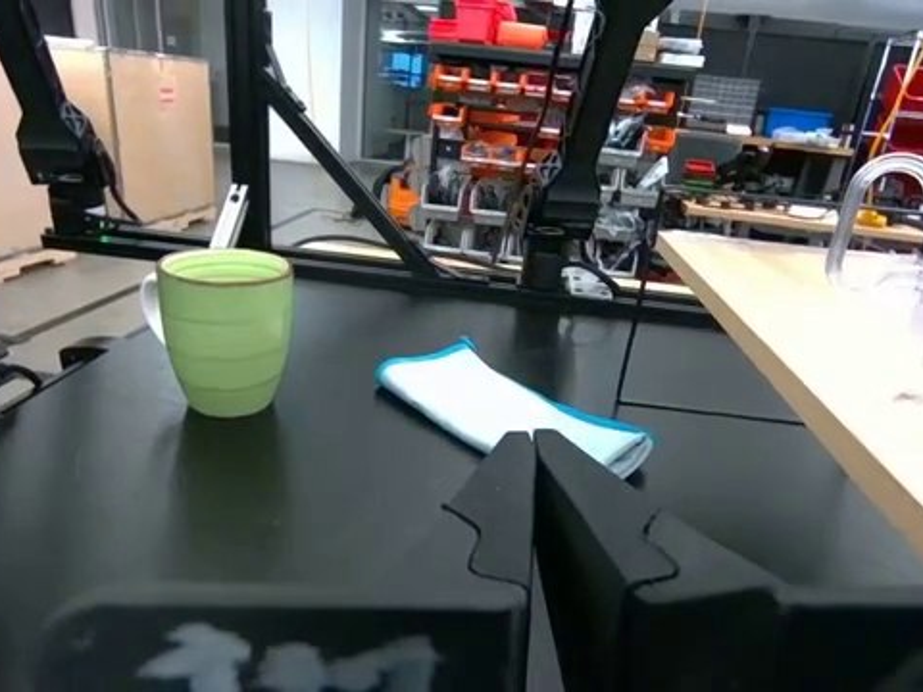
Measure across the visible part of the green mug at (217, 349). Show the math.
Physical size ≈ 11.9 cm
Edges: (217, 250), (217, 416)
Apparent size = 416 - 250 = 166 px
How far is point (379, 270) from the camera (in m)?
0.752
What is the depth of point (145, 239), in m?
0.729
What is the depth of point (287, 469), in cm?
39.6
